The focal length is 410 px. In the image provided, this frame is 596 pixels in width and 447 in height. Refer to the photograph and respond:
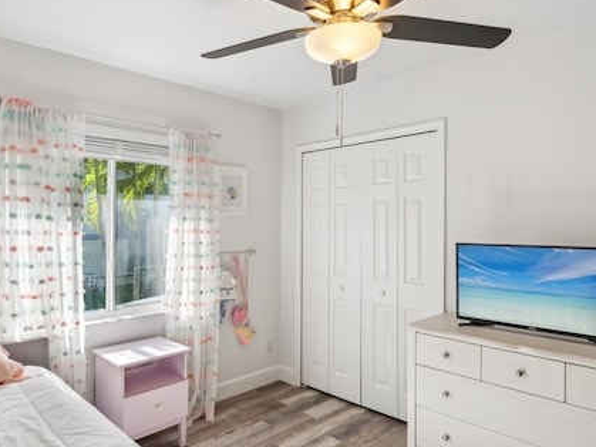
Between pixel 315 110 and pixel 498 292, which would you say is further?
pixel 315 110

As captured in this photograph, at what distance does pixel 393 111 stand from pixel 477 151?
70cm

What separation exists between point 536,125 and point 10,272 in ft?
10.4

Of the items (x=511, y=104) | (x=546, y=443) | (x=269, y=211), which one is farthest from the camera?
(x=269, y=211)

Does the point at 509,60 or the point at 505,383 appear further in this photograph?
the point at 509,60

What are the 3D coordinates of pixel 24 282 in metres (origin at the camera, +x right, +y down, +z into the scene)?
(-1.59, 0.34, 2.22)

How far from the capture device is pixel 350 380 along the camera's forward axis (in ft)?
11.2

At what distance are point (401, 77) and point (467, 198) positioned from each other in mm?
1031

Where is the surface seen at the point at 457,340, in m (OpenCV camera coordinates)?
(0.84, 0.63, 2.29)

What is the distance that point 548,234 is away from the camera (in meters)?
2.55

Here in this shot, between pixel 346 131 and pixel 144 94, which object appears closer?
pixel 144 94

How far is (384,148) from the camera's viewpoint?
326 cm

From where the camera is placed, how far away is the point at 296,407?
3.29m

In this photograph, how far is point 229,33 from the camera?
7.58ft

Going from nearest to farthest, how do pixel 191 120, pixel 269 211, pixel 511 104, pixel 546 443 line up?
pixel 546 443, pixel 511 104, pixel 191 120, pixel 269 211

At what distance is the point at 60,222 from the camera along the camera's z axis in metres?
2.37

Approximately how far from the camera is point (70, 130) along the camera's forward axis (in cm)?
244

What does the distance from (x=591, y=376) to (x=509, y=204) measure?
110cm

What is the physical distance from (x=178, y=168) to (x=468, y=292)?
2103mm

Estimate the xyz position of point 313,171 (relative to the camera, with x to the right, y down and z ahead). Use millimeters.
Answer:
(121, -458, 3707)

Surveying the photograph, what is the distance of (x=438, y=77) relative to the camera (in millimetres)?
2999

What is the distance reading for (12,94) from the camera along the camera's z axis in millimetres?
2291

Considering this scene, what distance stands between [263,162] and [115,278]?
65.5 inches
